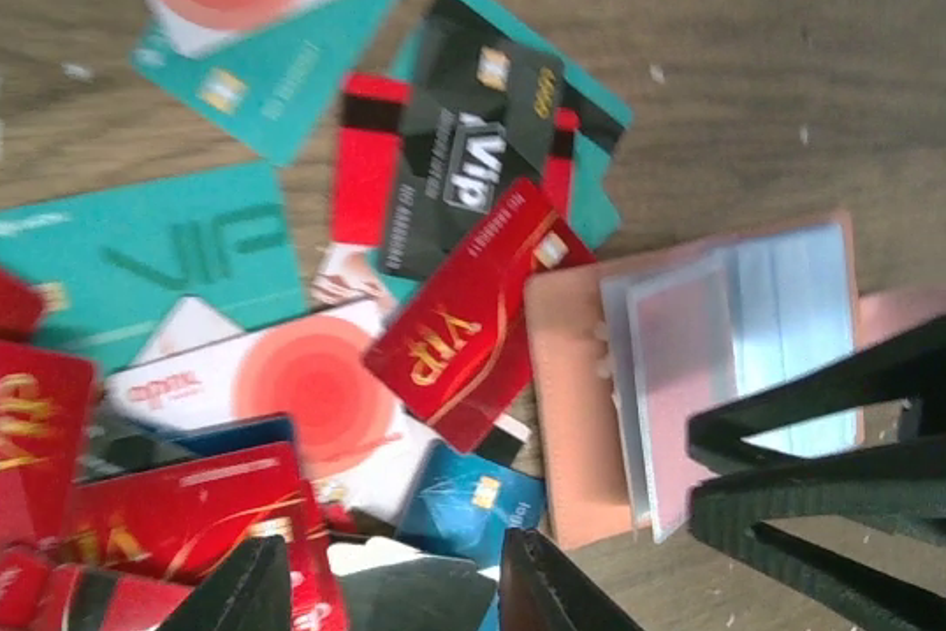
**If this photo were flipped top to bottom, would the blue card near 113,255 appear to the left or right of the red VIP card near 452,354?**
Left

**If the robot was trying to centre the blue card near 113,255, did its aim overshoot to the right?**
Yes

